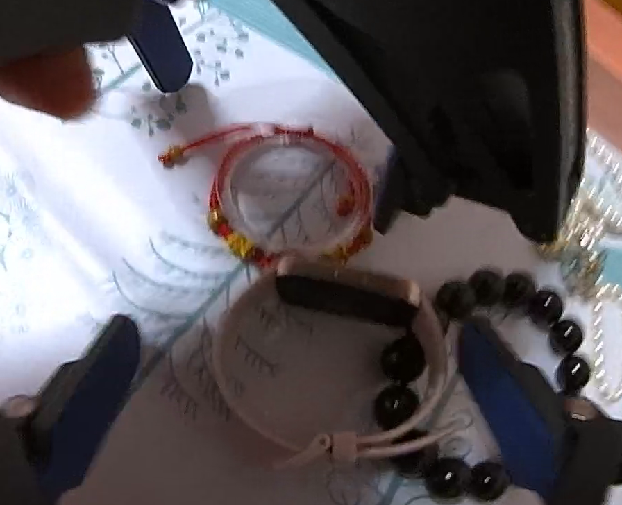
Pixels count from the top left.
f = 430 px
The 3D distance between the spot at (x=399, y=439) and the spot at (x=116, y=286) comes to 11 centimetres.
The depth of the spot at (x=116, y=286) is 14 centimetres.
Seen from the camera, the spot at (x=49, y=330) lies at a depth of 12 centimetres.
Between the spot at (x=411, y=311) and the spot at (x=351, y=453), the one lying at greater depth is the spot at (x=411, y=311).
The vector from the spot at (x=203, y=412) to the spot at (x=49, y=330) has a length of 6 centimetres.
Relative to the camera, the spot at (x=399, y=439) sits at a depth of 12 centimetres.
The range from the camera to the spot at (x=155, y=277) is 14 centimetres.
